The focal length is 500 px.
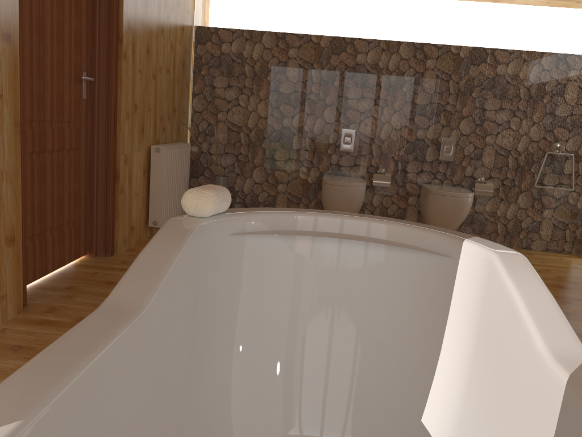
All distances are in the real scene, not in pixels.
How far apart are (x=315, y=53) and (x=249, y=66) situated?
0.59 m

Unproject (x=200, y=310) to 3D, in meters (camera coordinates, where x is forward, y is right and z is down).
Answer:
(1.27, -0.23, 0.23)

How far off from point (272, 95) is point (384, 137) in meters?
1.07

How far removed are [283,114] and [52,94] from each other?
224 cm

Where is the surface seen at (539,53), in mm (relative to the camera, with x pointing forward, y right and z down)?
(4250, 2097, -1387)

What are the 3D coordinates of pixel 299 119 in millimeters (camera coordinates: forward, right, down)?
(4512, 74, -883)

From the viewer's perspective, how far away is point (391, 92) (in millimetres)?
4406

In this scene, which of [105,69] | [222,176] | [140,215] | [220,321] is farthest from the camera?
[222,176]

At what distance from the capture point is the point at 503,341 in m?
1.04

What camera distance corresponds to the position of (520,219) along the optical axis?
4506 mm

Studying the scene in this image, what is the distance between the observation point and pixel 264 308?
1.45 m

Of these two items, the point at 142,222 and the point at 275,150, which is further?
the point at 275,150

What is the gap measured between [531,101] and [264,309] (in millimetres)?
3794

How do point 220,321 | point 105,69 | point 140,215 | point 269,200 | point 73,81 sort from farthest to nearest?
1. point 269,200
2. point 140,215
3. point 105,69
4. point 73,81
5. point 220,321

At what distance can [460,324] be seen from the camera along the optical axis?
4.17 feet

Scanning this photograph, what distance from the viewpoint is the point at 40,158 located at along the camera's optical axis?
2595 millimetres

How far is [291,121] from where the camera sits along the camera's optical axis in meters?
4.52

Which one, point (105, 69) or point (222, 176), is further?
point (222, 176)

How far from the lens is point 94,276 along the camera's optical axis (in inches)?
112

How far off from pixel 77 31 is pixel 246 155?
6.56 feet

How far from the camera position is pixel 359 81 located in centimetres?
441

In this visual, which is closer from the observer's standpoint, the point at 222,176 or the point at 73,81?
the point at 73,81

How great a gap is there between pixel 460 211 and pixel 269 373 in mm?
3047
